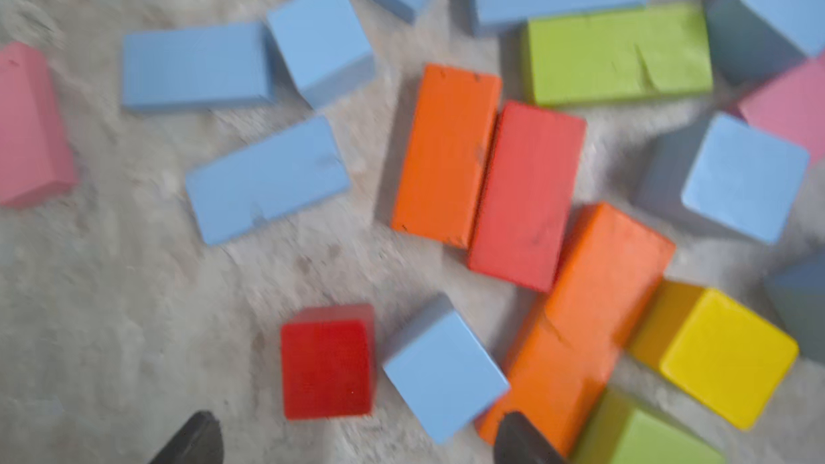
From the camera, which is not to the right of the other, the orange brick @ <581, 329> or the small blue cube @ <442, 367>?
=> the small blue cube
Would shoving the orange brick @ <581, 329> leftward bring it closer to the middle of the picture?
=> yes
